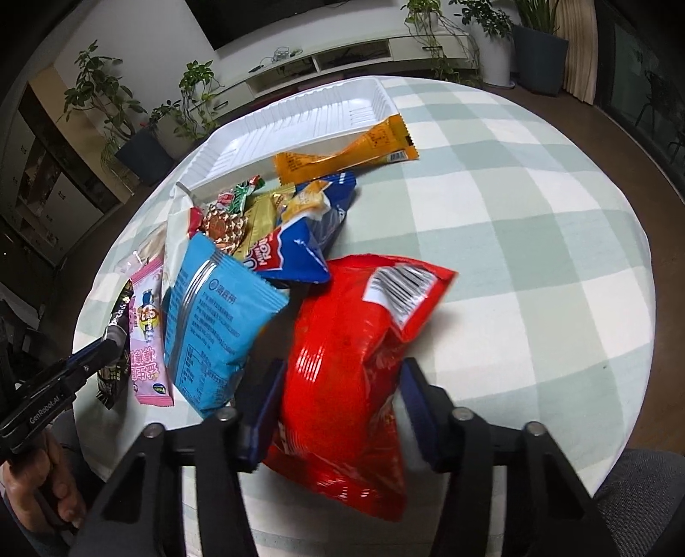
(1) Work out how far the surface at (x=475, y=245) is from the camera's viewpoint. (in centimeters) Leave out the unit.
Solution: 14.6
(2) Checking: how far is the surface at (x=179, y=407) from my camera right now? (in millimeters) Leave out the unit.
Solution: 151
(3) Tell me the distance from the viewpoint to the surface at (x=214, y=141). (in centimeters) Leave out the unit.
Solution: 33.5
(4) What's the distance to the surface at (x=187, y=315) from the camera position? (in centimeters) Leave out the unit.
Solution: 11.8
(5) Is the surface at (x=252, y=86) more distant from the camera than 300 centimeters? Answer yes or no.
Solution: no
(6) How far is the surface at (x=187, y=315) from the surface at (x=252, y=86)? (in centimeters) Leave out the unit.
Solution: 199.3
